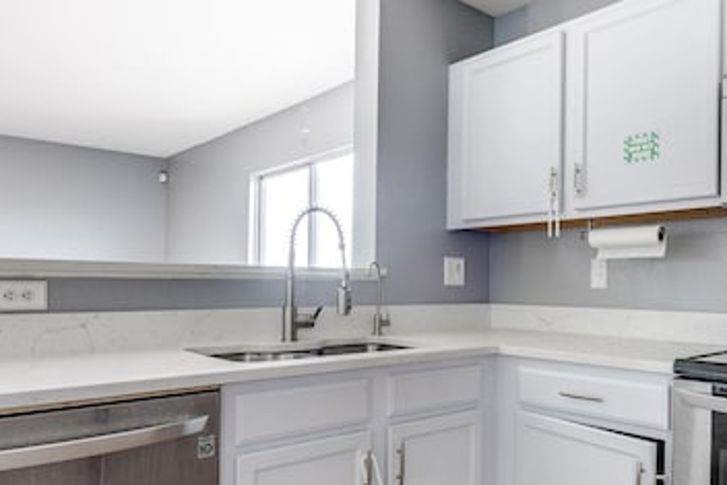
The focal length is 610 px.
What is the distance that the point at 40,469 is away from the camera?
131 cm

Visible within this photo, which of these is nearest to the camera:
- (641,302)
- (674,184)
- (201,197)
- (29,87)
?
(674,184)

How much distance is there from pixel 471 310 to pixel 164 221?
17.6 ft

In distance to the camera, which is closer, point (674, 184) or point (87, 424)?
point (87, 424)

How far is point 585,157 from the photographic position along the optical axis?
6.83 ft

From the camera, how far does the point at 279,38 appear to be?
3.71 m

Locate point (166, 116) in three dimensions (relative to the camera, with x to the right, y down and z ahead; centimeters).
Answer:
(-163, -106, 568)

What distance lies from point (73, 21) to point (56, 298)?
2.32 metres

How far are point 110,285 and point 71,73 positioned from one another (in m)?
3.15

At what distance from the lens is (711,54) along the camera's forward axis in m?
1.72

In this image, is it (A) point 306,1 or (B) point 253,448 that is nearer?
(B) point 253,448

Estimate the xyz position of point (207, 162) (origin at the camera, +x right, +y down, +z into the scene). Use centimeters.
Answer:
(-149, -79, 653)

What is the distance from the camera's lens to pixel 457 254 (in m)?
2.70

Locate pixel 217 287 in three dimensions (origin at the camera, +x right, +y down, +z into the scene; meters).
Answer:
(-0.47, 0.16, 2.15)

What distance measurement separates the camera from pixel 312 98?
490cm

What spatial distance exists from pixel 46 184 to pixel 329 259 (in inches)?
138

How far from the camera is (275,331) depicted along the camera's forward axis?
2226mm

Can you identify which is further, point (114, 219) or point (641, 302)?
point (114, 219)

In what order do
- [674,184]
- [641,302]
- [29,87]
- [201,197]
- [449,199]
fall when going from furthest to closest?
[201,197]
[29,87]
[449,199]
[641,302]
[674,184]

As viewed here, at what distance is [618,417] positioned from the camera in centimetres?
163

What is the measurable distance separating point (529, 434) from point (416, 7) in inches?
71.9

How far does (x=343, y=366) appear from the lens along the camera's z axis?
66.0 inches

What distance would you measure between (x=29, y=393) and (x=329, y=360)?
66 cm
